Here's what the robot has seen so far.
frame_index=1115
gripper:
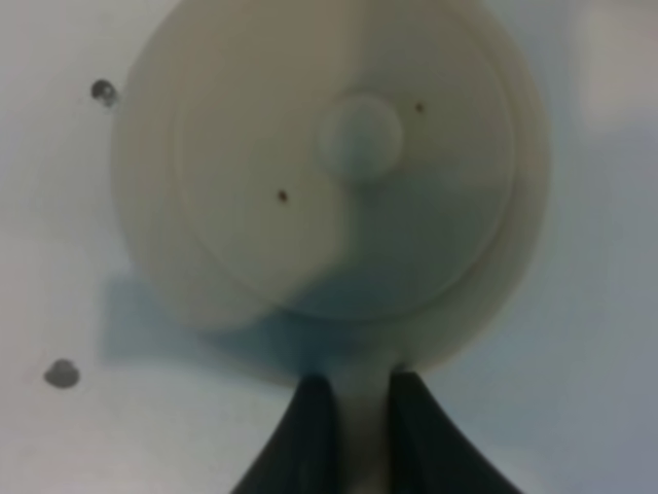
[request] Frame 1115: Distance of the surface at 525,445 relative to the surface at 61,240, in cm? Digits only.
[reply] 14.4
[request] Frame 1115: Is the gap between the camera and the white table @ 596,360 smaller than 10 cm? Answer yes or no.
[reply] no
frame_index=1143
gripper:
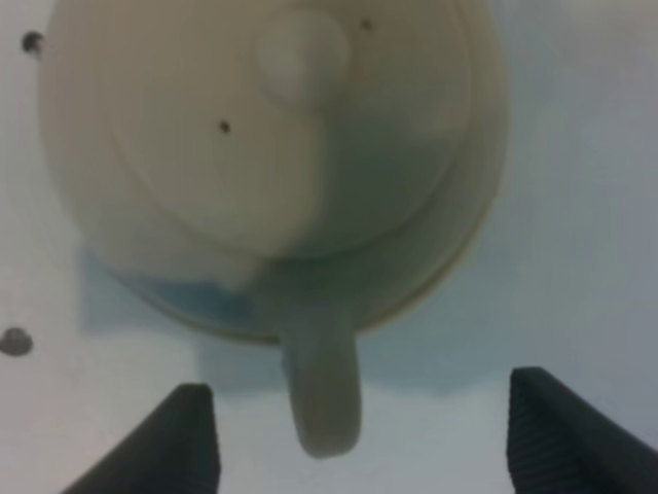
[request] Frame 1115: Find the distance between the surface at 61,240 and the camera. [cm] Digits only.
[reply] 16.9
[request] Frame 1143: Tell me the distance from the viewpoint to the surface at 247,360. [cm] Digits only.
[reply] 17.5
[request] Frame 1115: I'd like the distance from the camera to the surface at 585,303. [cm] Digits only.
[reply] 18.8
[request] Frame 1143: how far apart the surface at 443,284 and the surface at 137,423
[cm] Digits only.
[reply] 9.4
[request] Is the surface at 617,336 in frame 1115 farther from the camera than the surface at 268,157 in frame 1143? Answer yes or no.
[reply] yes
